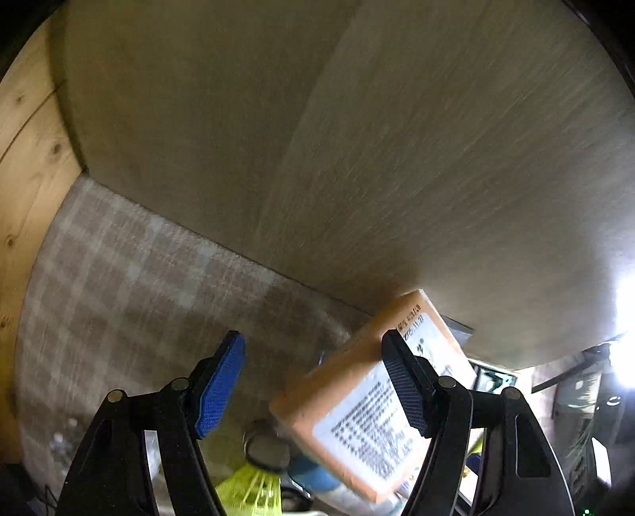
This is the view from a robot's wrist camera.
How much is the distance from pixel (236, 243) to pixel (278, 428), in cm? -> About 14.3 cm.
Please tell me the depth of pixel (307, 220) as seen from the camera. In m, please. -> It's 0.130 m away.
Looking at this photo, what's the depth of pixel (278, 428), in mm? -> It's roughly 157 mm from the lens.
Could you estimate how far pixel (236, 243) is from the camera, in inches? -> Pixel (236, 243) sits about 6.6 in away.
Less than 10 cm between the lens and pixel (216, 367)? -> Yes.
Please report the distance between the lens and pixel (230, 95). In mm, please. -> Looks like 75 mm.
